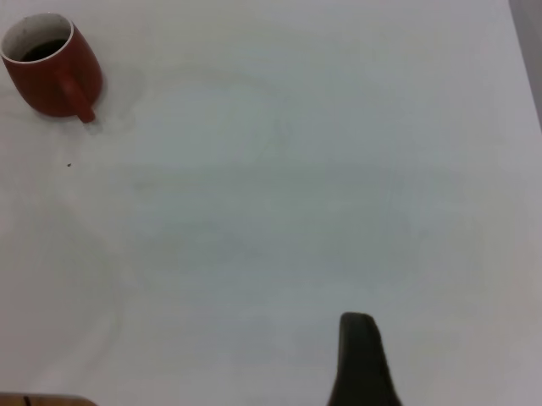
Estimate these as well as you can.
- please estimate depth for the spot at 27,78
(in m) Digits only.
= 0.55
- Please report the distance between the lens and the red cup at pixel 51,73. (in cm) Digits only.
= 54
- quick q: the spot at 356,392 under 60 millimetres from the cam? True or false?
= false
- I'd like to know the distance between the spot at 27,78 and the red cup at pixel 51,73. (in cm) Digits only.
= 3
